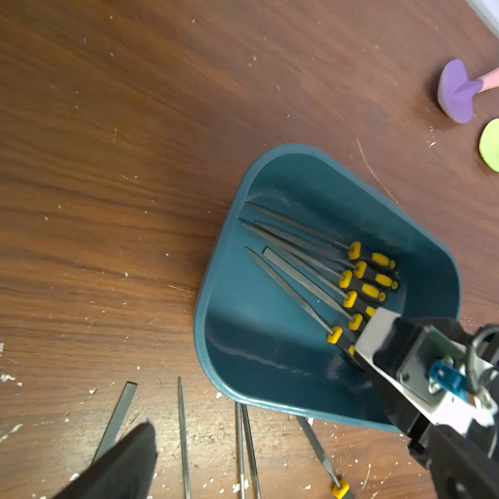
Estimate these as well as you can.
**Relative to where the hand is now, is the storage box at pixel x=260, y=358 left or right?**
I'm going with left.

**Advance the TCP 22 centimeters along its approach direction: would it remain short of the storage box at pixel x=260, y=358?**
nope

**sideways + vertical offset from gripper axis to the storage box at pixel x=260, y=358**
Go 2.4 centimeters to the left and 9.1 centimeters down.

